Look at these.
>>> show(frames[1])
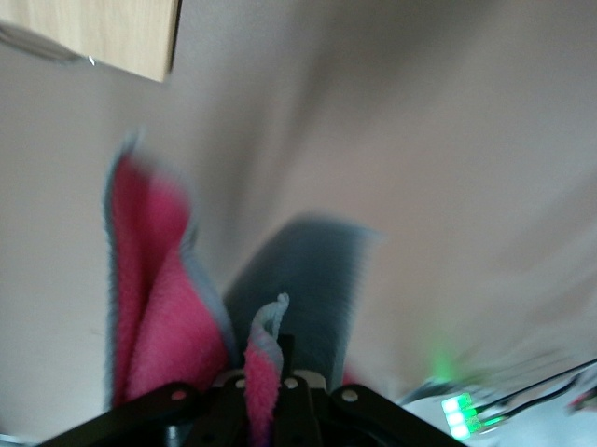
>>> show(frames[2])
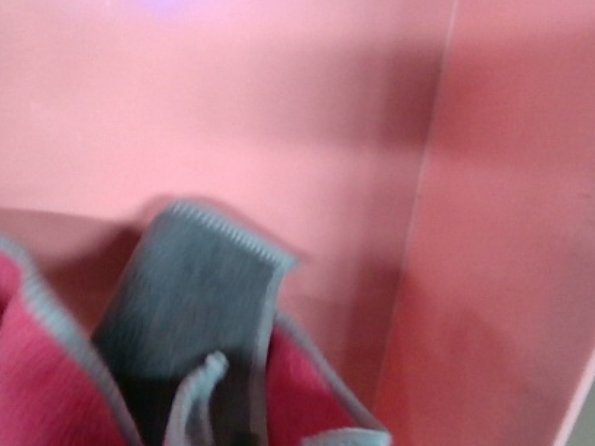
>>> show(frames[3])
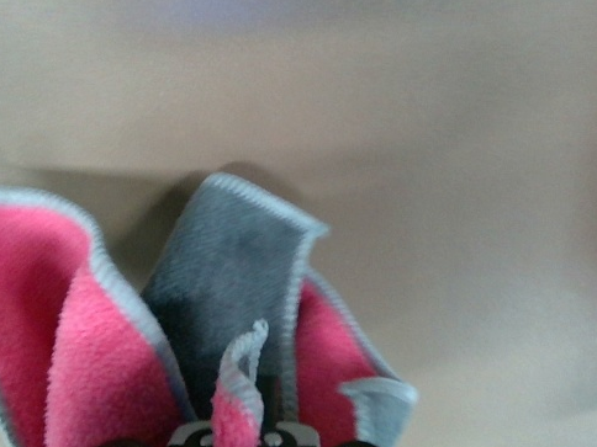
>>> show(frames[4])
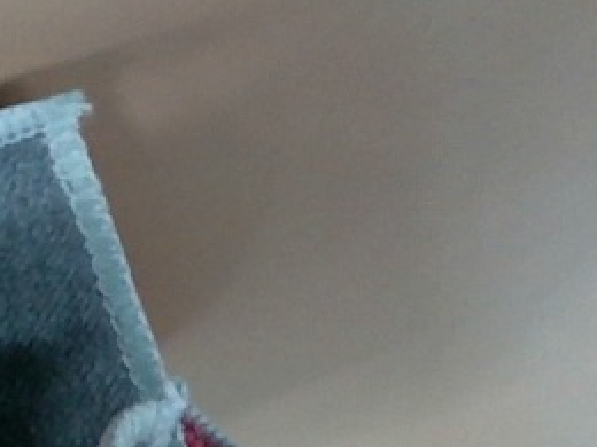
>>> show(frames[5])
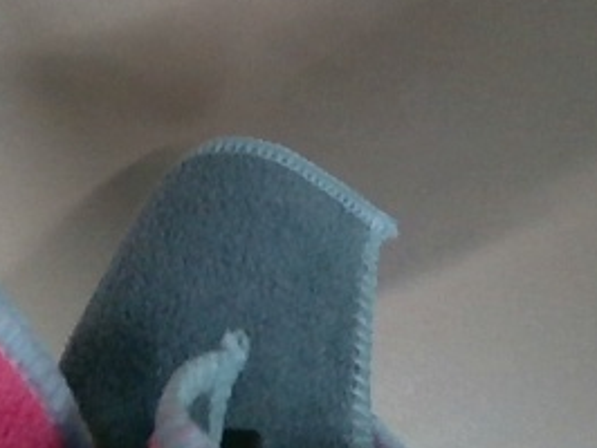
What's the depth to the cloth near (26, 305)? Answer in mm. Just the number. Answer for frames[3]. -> 163
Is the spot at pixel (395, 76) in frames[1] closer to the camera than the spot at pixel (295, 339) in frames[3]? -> No.
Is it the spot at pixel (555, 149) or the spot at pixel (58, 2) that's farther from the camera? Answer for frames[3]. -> spot at pixel (555, 149)
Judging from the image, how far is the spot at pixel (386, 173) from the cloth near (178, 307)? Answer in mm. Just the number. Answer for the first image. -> 326
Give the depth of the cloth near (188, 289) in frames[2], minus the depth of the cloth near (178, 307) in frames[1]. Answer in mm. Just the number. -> 57
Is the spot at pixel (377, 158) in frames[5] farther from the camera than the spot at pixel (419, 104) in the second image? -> Yes.
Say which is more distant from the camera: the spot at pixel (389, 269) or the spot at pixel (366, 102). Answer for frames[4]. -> spot at pixel (389, 269)
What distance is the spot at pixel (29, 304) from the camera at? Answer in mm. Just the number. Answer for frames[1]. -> 581
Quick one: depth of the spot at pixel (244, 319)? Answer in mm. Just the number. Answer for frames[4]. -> 211
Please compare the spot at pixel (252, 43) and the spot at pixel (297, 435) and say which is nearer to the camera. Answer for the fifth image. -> spot at pixel (297, 435)
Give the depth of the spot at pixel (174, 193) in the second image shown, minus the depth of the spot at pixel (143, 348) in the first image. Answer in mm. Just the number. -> 82
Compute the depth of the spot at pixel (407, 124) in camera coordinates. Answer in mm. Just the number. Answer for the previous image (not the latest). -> 195
